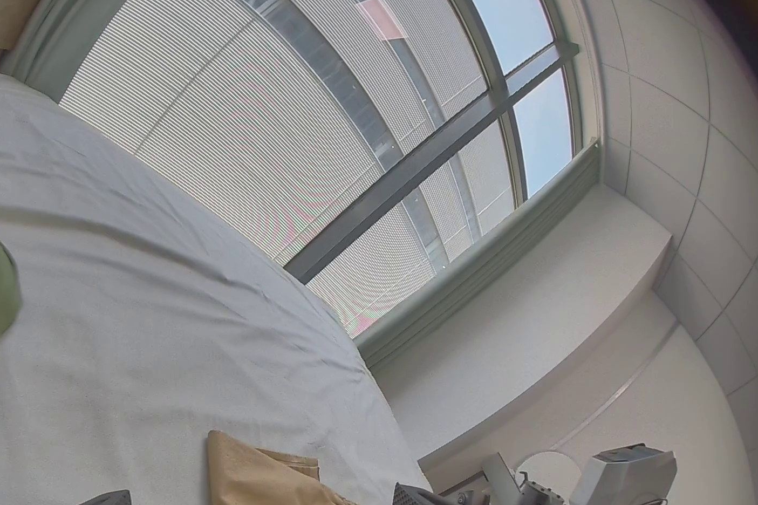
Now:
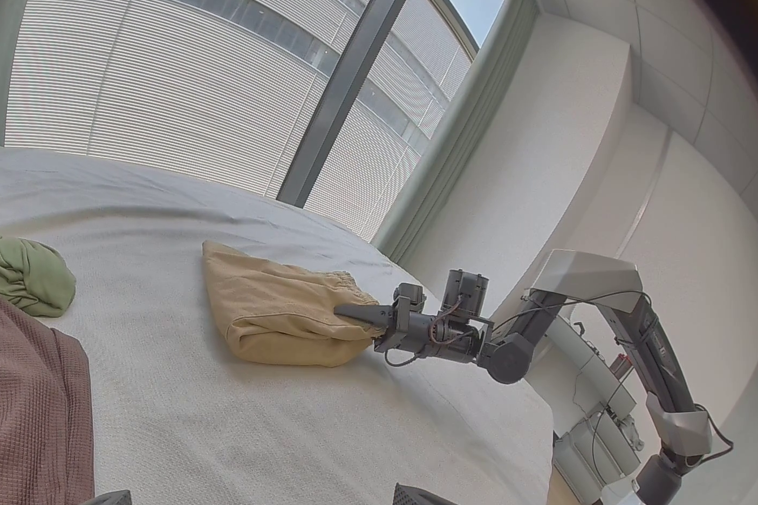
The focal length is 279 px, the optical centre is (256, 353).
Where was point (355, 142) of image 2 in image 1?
[378, 244]
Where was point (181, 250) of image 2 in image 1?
[150, 302]
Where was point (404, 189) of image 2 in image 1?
[405, 303]
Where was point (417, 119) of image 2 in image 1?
[445, 238]
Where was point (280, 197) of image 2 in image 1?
[288, 267]
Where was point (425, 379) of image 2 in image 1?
out of view
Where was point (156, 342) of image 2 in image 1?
[69, 410]
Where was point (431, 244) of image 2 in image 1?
[411, 360]
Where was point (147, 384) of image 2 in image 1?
[39, 457]
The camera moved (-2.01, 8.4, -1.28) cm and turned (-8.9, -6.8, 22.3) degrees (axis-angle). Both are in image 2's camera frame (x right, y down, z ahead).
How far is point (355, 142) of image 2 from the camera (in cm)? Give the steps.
Match in image 1: (378, 244)
Lens distortion: too large to triangulate
Depth ≈ 125.1 cm
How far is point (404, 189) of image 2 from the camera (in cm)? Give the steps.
Match in image 1: (405, 303)
Lens distortion: too large to triangulate
Depth ≈ 151.4 cm
